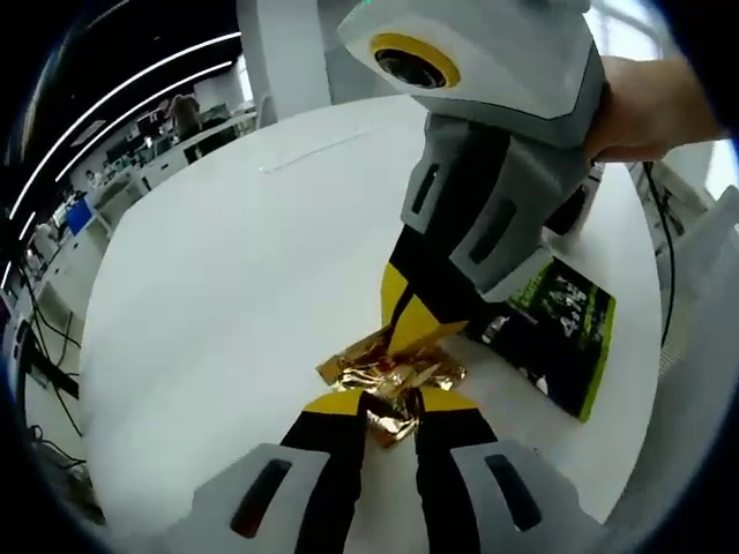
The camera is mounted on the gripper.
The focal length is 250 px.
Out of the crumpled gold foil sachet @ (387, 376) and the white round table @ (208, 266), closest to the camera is the crumpled gold foil sachet.
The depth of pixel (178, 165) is 137.2 cm.
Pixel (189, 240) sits 26.2 cm from the camera.
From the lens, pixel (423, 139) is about 41.5 cm away.
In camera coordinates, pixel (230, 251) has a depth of 23.2 cm.
